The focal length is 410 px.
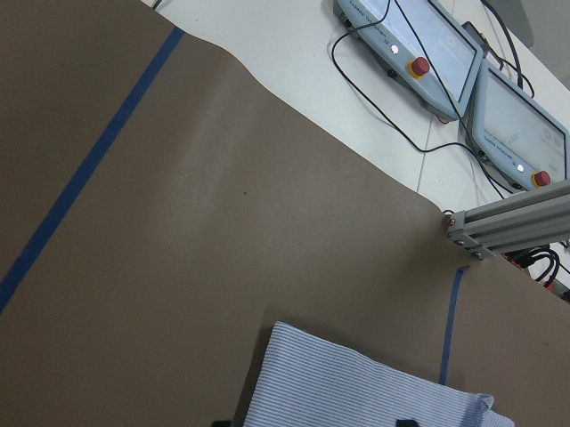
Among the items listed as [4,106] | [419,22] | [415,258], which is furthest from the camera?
[419,22]

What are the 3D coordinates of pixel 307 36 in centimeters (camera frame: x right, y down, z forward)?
(3.4, -27.0, 62.5)

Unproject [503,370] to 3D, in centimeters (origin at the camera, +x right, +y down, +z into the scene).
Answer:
(26.2, 18.6, 49.5)

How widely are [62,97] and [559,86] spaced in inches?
45.77

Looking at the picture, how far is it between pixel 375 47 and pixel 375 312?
443 millimetres

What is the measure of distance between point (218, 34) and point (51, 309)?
1.337ft

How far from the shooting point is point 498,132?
30.51 inches

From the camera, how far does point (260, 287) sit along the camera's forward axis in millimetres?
359

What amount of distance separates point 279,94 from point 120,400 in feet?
1.381

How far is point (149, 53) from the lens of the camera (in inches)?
14.30

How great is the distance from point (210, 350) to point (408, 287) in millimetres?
231

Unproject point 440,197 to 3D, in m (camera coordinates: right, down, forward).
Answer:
(0.256, -0.030, 0.684)

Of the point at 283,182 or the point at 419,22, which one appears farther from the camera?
the point at 419,22

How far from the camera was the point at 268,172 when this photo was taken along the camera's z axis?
395 mm

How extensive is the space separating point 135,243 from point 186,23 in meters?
0.335

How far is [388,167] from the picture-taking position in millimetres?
641

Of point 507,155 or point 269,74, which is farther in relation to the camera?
point 507,155

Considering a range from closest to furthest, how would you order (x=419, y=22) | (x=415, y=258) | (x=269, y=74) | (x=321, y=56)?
1. (x=415, y=258)
2. (x=269, y=74)
3. (x=321, y=56)
4. (x=419, y=22)

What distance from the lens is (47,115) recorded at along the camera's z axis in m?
0.307

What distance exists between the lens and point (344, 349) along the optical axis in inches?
15.17

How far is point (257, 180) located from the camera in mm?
387

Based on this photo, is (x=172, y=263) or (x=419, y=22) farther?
(x=419, y=22)

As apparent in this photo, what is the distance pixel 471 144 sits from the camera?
2.423 feet
